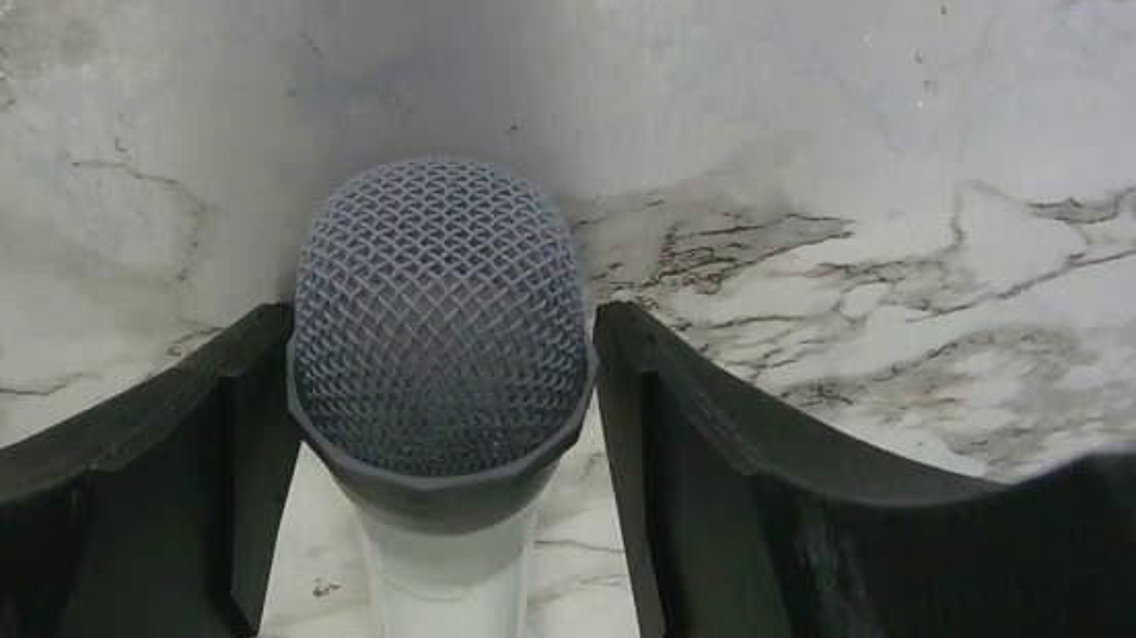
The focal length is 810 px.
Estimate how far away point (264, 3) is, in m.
0.121
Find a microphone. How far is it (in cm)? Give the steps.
Position in the image: (443, 365)
Endpoints: (303, 432), (579, 432)
Size in pixels = 579 - 303 = 276 px
True size ~ 4.1 cm
Depth = focal length * true size / size in pixels = 810 * 4.1 / 276 = 12.0 cm
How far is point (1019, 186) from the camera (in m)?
0.162
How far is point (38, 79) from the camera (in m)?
0.123
